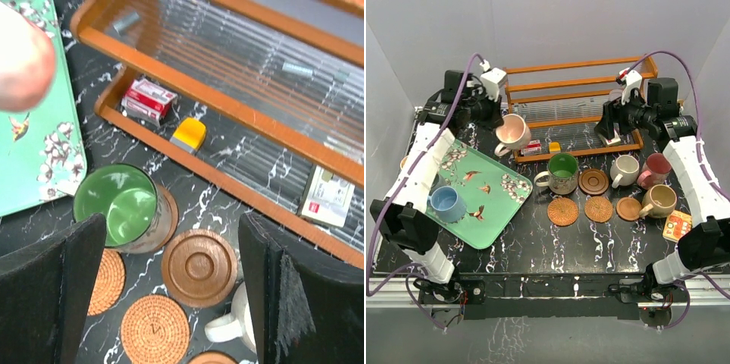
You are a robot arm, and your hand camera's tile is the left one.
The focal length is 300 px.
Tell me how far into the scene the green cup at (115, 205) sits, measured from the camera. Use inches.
17.5
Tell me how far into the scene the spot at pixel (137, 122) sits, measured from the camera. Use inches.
19.9
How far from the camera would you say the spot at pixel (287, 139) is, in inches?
11.9
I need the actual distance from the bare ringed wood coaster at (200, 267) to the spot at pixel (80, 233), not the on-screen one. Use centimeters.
33.6
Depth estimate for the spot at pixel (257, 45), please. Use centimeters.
34.5
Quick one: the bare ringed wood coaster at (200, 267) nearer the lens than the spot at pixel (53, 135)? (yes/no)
Yes
